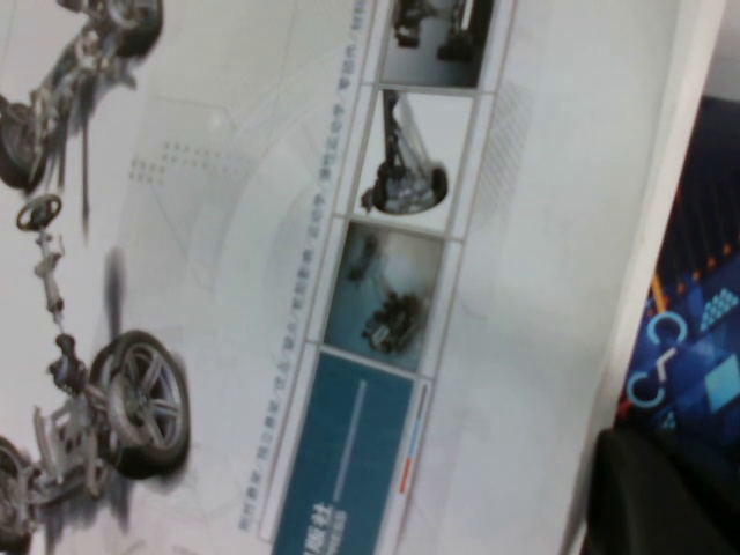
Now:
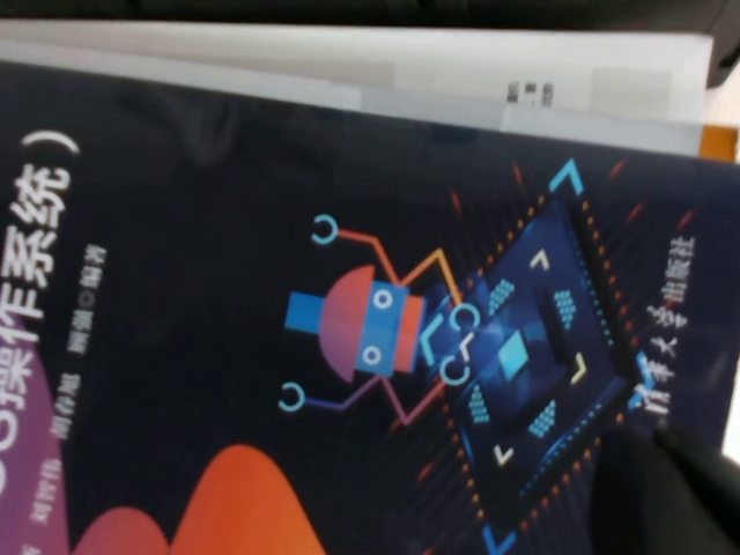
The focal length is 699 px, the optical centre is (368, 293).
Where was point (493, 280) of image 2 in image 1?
[711, 288]
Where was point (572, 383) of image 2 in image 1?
out of view
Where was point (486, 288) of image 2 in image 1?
[700, 297]
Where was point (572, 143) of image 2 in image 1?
out of view
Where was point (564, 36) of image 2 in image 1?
out of view
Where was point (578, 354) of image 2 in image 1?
out of view
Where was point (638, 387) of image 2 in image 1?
out of view
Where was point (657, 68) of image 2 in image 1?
out of view
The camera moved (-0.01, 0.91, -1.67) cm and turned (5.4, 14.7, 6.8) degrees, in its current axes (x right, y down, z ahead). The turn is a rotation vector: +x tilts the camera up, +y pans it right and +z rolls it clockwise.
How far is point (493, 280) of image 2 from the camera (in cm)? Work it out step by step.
Same point in image 1: (711, 288)
Lens distortion: small
Without the rotation = (711, 288) rotated by (-5.4, -14.7, -6.8) degrees = (511, 325)
Parallax in y = 325 - 280 = 45 px
Pixels from centre = 325 - 293 = 32 px
Depth = (focal length * move down - pixels from centre * move ahead) / parallax = (699 * 0.91 - 32 * (-1.67)) / 45 = (636.09 - (-53.44)) / 45 = 689.53 / 45 = 15.3 cm
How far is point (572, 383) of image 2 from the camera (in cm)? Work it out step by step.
Same point in image 1: out of view, so can't triangulate
Estimated depth ~ 14.7 cm
